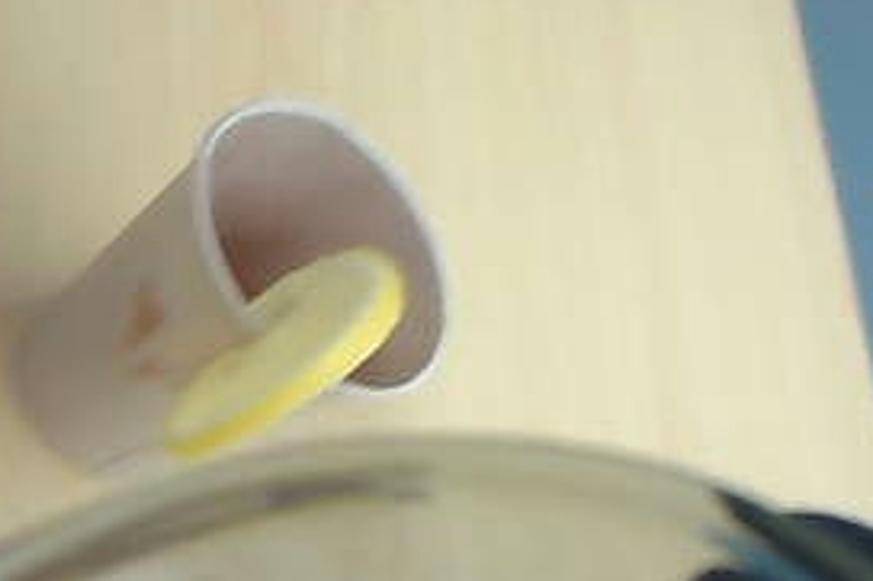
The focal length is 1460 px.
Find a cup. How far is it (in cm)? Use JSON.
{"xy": [280, 190], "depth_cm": 37.4}
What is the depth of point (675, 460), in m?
0.592
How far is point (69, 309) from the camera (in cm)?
36.2
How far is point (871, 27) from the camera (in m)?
2.216
